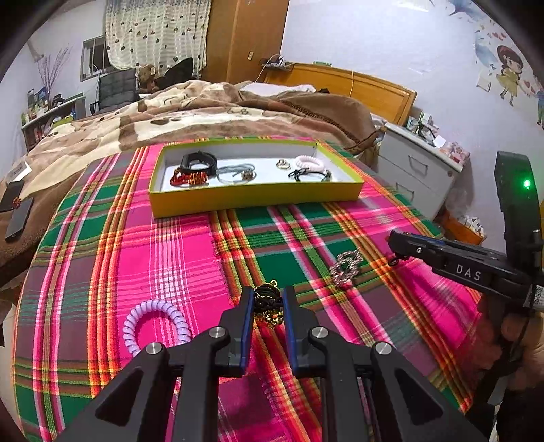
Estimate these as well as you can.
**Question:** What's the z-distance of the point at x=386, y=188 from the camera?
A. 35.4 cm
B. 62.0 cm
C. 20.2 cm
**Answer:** A.

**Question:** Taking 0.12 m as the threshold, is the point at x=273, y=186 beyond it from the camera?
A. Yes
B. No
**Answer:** A.

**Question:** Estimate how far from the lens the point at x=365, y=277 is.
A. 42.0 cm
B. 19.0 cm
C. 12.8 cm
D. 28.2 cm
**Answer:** B.

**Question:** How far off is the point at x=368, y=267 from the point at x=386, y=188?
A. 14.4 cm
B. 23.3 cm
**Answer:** B.

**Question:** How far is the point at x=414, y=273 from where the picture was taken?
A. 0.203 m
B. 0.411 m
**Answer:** A.

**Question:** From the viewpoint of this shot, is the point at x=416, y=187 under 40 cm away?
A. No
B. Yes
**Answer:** A.

